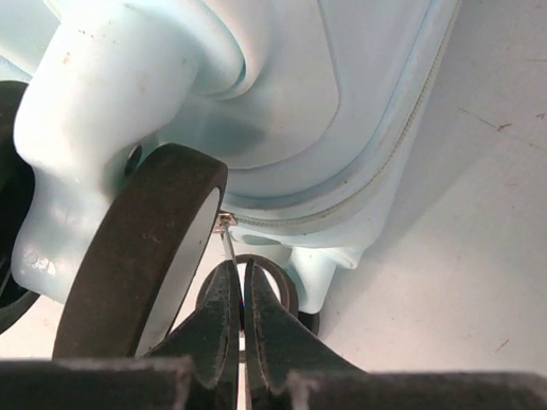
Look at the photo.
- Pick the nearer of the surface at x=129, y=225 and the surface at x=278, y=114.
A) the surface at x=129, y=225
B) the surface at x=278, y=114
- A) the surface at x=129, y=225
- Depth to the luggage at x=303, y=64, please.
A) 95 mm
B) 64 mm
C) 43 mm
- A) 95 mm
- Could you figure out which of the surface at x=242, y=56 and the surface at x=21, y=370 is farther away?
A) the surface at x=21, y=370
B) the surface at x=242, y=56
- B) the surface at x=242, y=56
- How far does the camera sit from the wheel at x=145, y=253?
A) 56 mm
B) 80 mm
- B) 80 mm
- Range to the surface at x=269, y=318?
A) 96 mm
B) 60 mm
- A) 96 mm
- How far into the scene is the surface at x=505, y=230, counting from the camera?
A) 256 mm
B) 180 mm
- A) 256 mm
- I need the actual distance from the surface at x=43, y=77 to the luggage at x=303, y=64, not the on-screen one.
A) 93 mm
B) 50 mm
C) 26 mm
D) 176 mm
- B) 50 mm
- Depth reading at the surface at x=43, y=77?
A) 37 mm
B) 19 mm
C) 73 mm
D) 10 mm
- C) 73 mm
